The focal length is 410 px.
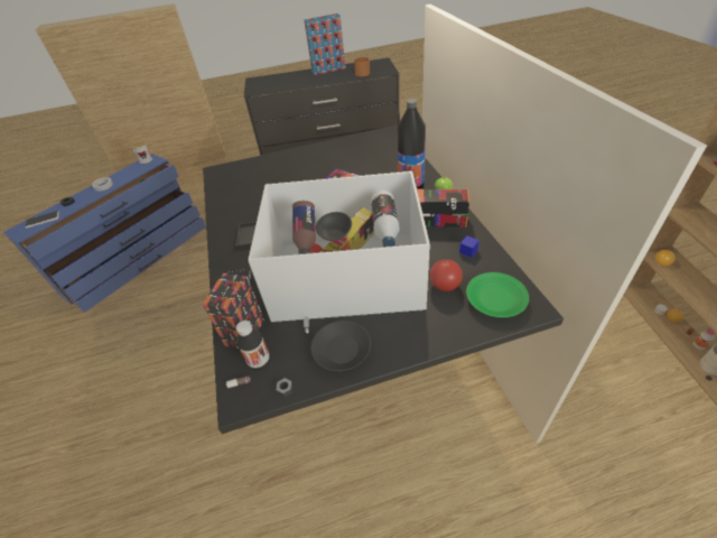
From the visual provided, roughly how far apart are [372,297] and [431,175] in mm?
665

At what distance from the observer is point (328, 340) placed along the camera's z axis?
1000 millimetres

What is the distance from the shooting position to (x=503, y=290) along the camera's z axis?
3.501 feet

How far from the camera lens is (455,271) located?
1.040 m

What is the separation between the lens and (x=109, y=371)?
1980 mm

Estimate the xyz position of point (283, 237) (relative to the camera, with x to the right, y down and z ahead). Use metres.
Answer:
(-0.226, -0.097, 1.248)

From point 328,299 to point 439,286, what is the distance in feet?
0.940

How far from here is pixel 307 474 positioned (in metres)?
1.571

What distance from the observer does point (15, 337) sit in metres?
2.181

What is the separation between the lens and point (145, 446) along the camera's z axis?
1.701m

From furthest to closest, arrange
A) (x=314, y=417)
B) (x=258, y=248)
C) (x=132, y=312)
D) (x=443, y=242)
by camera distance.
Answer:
(x=132, y=312) > (x=314, y=417) > (x=443, y=242) > (x=258, y=248)

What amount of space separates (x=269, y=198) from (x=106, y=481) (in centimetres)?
135.6

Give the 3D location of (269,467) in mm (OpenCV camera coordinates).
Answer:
(-347, 775, 1600)

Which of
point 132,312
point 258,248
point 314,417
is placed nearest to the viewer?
point 258,248

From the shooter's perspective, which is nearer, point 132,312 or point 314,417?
point 314,417

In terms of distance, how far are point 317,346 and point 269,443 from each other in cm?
90.6

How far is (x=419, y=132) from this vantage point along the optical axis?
4.070 feet

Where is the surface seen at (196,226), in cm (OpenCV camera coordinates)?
(-104.7, -27.2, 265.5)

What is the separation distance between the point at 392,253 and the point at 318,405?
108.8 centimetres

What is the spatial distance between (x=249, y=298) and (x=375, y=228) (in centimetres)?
34.8

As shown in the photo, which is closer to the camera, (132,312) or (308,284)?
(308,284)

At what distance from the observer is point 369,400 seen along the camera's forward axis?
1764 millimetres
